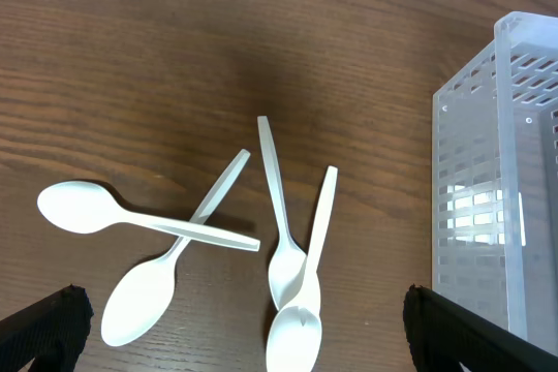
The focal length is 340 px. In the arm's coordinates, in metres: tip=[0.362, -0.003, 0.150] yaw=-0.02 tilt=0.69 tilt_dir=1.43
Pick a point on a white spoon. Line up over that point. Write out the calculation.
White spoon: pixel (141, 298)
Where the gripper would land: (221, 279)
Gap right in the picture ~ -0.055 m
Gap up in the picture ~ -0.012 m
Picture right, in the arm's axes = (cos(yaw), sin(yaw)) = (cos(-0.02), sin(-0.02)) = (1.000, -0.020)
Picture up, in the arm's axes = (-sin(yaw), cos(yaw)) = (0.020, 1.000)
Move = gap right * picture right + gap up * picture up = -0.055 * (1.000, -0.020) + (-0.012) * (0.020, 1.000) = (-0.055, -0.011) m
New position = tip + move = (0.362, -0.003) + (-0.055, -0.011) = (0.307, -0.014) m
Length of the move = sqrt((-0.055)**2 + (-0.011)**2) = 0.056 m
Already lined up (within 0.02 m)? 0.056 >= 0.02, so no
